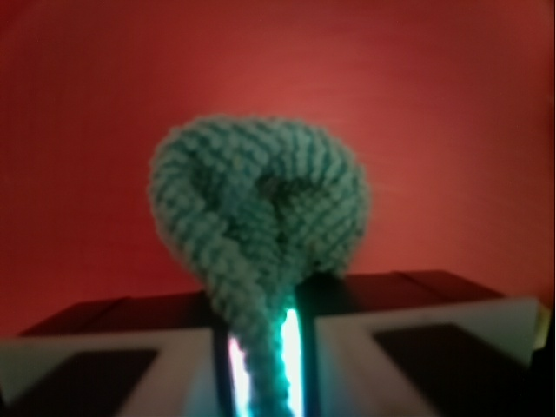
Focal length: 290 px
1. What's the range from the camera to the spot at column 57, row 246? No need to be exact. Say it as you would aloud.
eight centimetres
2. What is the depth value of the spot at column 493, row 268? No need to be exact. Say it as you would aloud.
nine centimetres
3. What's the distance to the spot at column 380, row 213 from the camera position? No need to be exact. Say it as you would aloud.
nine centimetres
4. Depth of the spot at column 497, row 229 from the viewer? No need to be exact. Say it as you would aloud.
nine centimetres
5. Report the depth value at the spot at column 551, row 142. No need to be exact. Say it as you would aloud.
eight centimetres
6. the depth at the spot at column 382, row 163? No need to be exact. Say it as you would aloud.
eight centimetres
